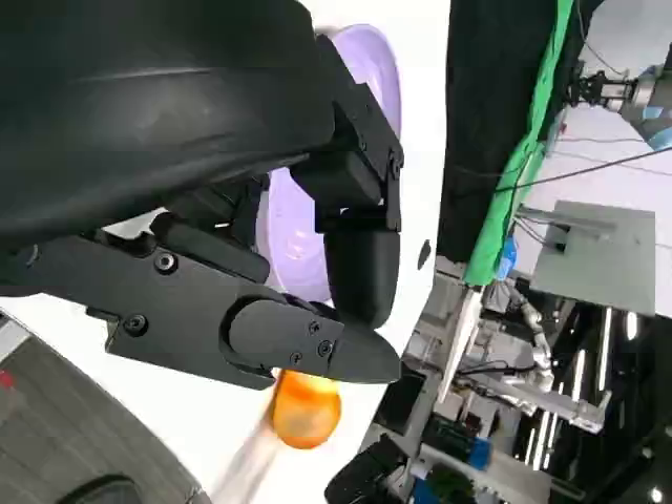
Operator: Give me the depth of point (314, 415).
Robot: 14.3 in
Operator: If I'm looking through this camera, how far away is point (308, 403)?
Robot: 14.3 in
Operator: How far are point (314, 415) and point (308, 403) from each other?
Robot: 0.5 in
